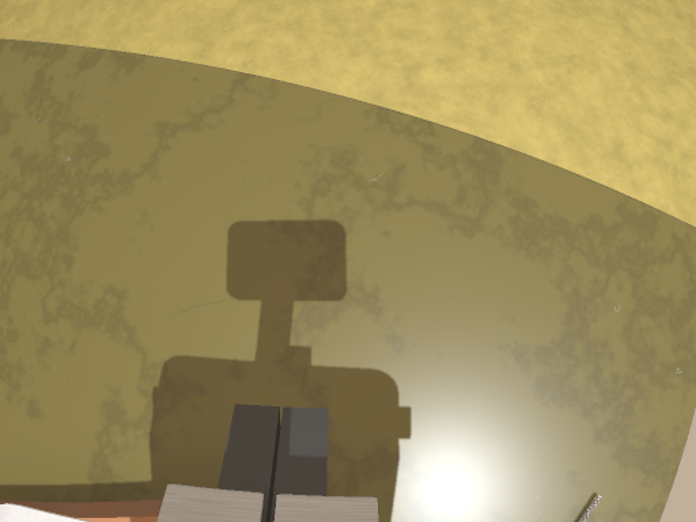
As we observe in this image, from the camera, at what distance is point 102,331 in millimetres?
231

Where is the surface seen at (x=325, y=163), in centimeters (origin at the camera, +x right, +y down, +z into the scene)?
(-1.1, -5.0, 24.7)

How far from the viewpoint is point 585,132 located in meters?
1.048

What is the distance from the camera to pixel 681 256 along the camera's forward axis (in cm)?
22.3

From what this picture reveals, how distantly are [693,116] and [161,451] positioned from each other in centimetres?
141.7

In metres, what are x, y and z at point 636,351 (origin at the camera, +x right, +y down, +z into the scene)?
(0.146, 0.044, 0.213)

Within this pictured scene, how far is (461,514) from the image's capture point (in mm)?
199

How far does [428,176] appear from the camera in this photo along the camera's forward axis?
9.52 inches

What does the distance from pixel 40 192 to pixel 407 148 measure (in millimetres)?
220

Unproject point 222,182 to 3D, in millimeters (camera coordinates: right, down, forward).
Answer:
(-66, -41, 247)

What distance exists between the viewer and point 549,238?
0.230 metres

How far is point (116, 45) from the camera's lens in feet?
3.948

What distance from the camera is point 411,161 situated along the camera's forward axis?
0.244 metres

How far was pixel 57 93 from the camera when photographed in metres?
0.274

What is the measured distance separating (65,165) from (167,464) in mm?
186
